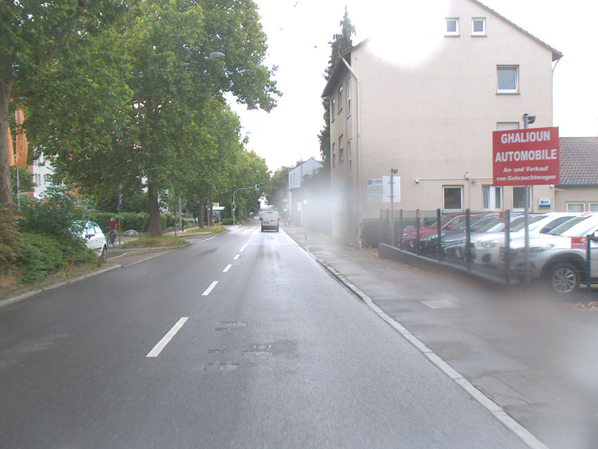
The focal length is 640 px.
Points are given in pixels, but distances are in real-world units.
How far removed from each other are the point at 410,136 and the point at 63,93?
64.7 ft

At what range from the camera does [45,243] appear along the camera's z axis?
15.7 metres

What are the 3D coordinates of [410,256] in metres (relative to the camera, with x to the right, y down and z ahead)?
(3.50, 0.96, 20.28)

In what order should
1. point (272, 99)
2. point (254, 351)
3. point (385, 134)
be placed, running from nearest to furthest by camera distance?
point (254, 351) → point (385, 134) → point (272, 99)

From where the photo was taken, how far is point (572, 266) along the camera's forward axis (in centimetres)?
1273

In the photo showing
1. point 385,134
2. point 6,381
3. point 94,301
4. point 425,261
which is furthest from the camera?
point 385,134

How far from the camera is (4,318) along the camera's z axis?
33.2ft

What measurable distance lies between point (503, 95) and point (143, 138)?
61.1ft

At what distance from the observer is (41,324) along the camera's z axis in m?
9.41

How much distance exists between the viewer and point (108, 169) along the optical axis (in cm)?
3521

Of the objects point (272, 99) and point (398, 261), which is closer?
point (398, 261)

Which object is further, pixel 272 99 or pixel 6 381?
pixel 272 99

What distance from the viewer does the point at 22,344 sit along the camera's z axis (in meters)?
8.07

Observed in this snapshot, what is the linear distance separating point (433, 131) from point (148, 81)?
49.6ft

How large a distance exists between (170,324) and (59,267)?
7919 mm

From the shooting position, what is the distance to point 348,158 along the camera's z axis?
3578 centimetres

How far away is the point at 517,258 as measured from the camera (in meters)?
13.2

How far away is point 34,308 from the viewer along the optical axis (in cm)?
1113

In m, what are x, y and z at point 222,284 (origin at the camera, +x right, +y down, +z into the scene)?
(-1.84, 1.38, 15.38)

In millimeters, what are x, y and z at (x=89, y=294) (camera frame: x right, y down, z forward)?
(-4350, 1385, 13275)

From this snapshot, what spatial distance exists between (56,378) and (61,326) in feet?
10.5

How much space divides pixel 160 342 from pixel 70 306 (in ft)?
13.6

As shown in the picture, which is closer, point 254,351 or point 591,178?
point 254,351
